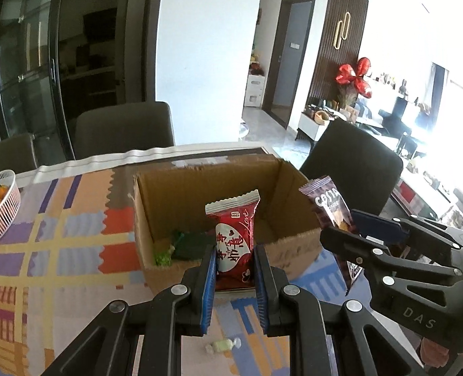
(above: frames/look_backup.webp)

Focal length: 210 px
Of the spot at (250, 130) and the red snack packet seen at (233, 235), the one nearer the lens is the red snack packet seen at (233, 235).
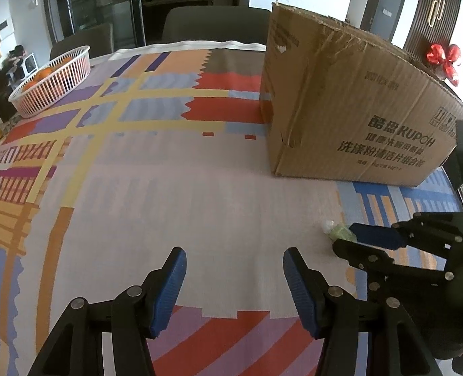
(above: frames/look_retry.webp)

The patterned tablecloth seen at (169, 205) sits 18.3 cm from the camera.
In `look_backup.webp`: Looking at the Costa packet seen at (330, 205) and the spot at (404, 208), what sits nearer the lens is the Costa packet seen at (330, 205).
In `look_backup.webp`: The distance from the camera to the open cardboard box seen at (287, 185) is 32.7 cm.
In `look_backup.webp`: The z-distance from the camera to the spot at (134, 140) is 65.7 cm.
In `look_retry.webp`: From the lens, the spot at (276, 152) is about 18.8 cm away.
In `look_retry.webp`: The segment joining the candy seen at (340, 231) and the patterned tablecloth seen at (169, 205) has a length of 15.7 cm.
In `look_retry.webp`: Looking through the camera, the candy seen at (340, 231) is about 16.5 cm away.
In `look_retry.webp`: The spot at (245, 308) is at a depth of 13.6 cm.
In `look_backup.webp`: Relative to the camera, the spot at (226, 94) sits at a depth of 129.9 cm.
